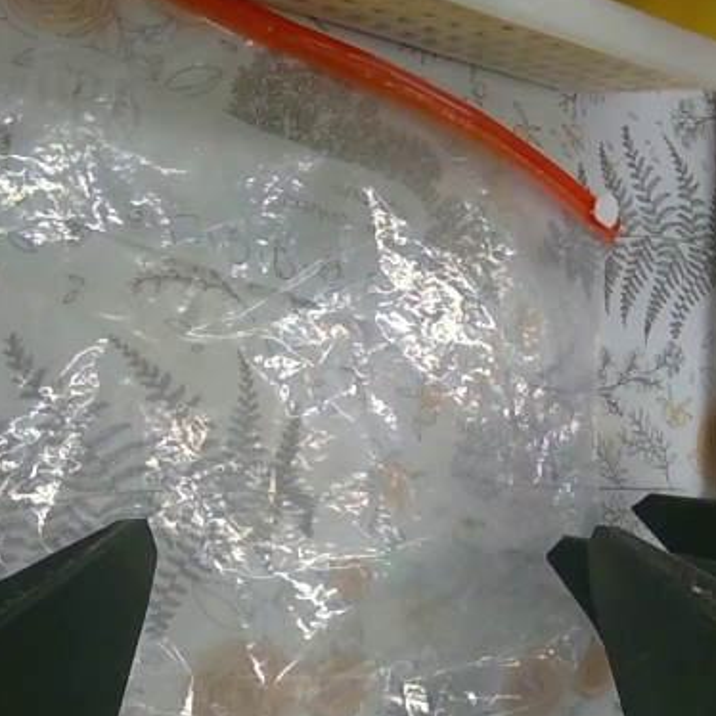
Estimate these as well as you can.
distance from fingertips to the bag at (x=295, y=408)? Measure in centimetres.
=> 12.8 cm
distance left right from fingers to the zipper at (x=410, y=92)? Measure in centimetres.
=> right by 1.3 cm
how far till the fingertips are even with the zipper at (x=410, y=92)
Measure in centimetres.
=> 20.5 cm
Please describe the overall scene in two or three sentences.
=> A clear, crinkled plastic bag with a red strip along its upper edge lies flat on a light surface printed with ferns, leaves and flowers. A pale object with a perforated or dotted side is partly visible at the top of the view. Dark gripper fingers enter from the lower left and lower right.
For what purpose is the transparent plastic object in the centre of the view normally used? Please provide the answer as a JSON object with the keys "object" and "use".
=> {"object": "clear plastic bag", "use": "holding and storing items"}
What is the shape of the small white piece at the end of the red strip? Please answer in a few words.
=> Rounded, roughly oval
